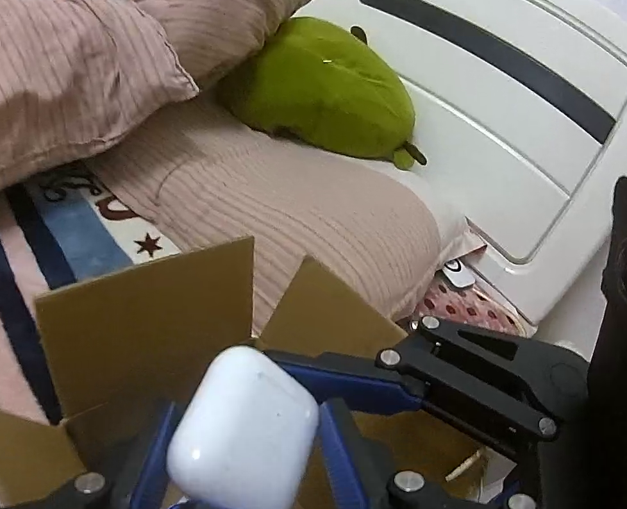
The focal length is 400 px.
- distance from camera to the white headboard at x=508, y=83: 57 cm.
- line length the spot at pixel x=516, y=158 to the green plush at x=329, y=83: 33 cm.
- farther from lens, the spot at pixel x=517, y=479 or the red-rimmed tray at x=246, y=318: No red-rimmed tray in this image.
